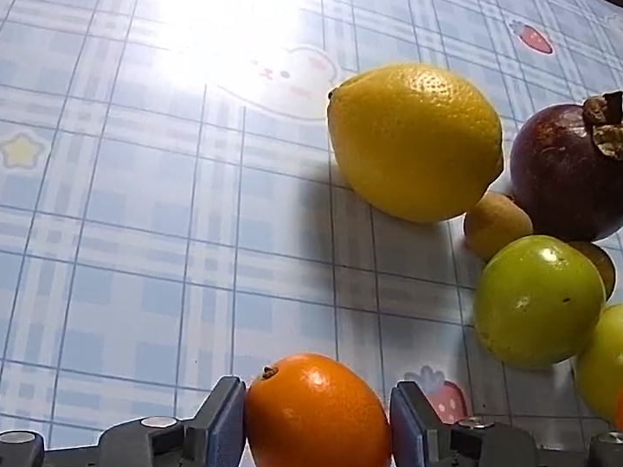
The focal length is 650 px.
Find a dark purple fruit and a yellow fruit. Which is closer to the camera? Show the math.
Dark purple fruit: at (575, 156), depth ~ 23.6 cm
Yellow fruit: at (416, 137), depth ~ 20.6 cm
Depths: 20.6 < 23.6
Answer: yellow fruit
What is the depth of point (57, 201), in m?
0.195
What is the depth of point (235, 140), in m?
0.234
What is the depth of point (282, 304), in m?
0.207
